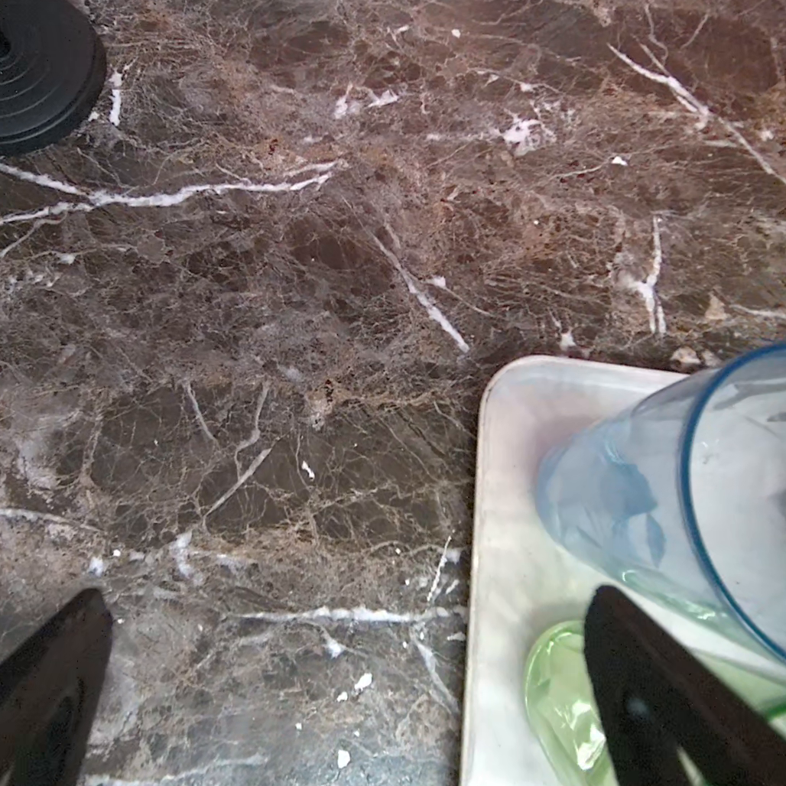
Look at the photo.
For the fingers to line up with the black stand at (x=14, y=60), the hand should shift 8.0 inches left.
Ignoring sideways offset, the black stand at (x=14, y=60) is ahead of the fingertips along the approach axis by 11.5 inches.
The up/down offset of the black stand at (x=14, y=60) from the tool axis, in the tool frame, is 3.1 inches up.
